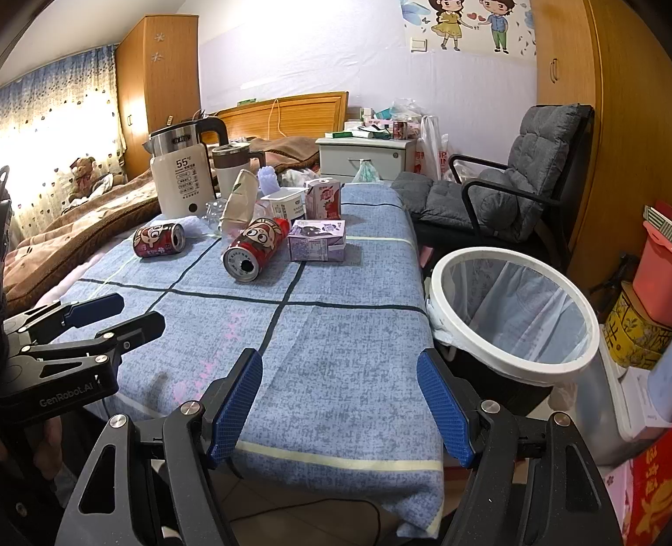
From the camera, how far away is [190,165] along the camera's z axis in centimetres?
49.1

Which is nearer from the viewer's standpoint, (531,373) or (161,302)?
(531,373)

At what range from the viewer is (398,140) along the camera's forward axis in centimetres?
103.1

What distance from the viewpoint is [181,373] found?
7.60 inches

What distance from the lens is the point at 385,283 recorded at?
11.89 inches

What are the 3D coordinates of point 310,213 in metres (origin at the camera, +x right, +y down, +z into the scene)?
(-0.042, -0.097, 0.437)

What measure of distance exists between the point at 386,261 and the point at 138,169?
2.60m

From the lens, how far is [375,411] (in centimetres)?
17.0

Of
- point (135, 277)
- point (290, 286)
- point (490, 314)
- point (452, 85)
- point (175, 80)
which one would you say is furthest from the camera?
point (175, 80)

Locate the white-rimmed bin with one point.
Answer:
(514, 312)

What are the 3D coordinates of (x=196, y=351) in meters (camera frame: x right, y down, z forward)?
(-0.129, 0.071, 0.217)

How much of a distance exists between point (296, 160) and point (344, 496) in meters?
1.26

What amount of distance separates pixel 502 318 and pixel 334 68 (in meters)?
1.63

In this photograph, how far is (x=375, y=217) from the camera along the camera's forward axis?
46.5 centimetres

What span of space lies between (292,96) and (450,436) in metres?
1.81

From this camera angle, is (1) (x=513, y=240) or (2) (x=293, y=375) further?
(1) (x=513, y=240)

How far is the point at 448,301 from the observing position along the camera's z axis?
35.6 centimetres

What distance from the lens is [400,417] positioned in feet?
0.54
